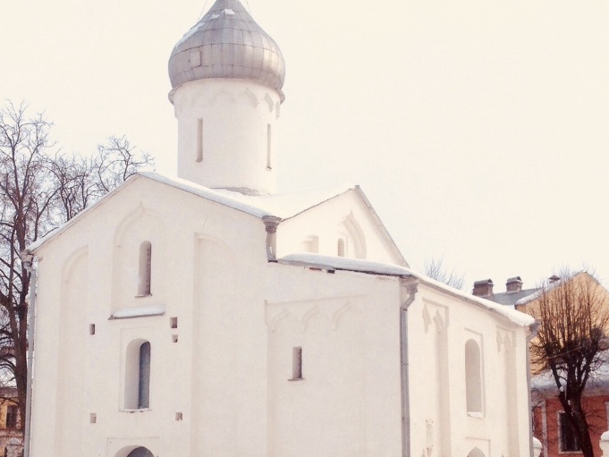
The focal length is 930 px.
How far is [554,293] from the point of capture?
33.4 m

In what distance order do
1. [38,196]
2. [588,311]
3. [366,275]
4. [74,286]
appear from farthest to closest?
[588,311] → [38,196] → [74,286] → [366,275]

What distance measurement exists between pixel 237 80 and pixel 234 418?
8.57 m

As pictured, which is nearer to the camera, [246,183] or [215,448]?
[215,448]

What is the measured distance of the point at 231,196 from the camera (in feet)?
62.1

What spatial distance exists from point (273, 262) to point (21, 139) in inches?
472

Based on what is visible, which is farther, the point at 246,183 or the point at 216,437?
the point at 246,183

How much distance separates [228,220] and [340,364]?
12.1 feet

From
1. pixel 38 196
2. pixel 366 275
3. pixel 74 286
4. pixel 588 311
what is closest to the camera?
pixel 366 275

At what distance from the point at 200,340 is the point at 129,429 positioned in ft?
7.47

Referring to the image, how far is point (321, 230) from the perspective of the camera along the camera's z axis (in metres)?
19.7

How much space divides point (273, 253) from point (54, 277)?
5.63 meters

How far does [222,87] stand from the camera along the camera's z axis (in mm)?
22025

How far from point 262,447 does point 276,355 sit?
1.70 m

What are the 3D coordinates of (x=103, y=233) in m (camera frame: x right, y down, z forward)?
(-4.28, 0.11, 19.60)

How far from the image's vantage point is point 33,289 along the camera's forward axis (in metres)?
20.2

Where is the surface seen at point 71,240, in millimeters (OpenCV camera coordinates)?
(-5128, 247, 20188)

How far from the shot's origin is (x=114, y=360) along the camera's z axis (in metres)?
18.6

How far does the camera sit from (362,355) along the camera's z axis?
1635 centimetres

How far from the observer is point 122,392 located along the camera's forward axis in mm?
18271

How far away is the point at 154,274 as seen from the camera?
61.9 ft

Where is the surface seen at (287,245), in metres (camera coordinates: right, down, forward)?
(-0.34, 0.34, 18.37)

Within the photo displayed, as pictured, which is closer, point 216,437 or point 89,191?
point 216,437
